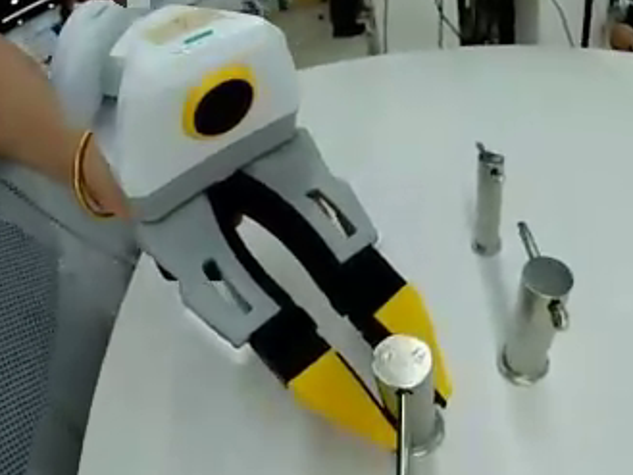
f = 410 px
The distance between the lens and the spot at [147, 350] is twenty-four centimetres.
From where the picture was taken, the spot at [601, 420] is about thirteen centimetres away.
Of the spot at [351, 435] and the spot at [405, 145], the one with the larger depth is the spot at [405, 145].
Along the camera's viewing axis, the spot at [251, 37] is twelve centimetres out.
